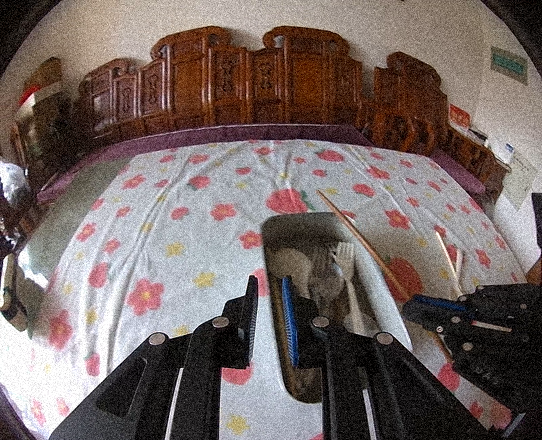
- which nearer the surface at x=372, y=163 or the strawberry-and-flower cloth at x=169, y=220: The strawberry-and-flower cloth at x=169, y=220
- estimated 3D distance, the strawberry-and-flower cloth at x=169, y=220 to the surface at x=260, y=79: 104.6 cm
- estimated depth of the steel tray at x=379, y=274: 19.2 cm
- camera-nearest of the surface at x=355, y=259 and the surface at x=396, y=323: The surface at x=396, y=323
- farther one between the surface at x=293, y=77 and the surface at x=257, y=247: The surface at x=293, y=77
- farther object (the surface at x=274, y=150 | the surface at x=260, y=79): The surface at x=260, y=79
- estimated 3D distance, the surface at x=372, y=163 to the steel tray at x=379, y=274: 41.6 cm
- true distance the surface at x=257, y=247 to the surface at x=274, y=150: 33.1 cm
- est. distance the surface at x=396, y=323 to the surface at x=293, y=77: 123.6 cm
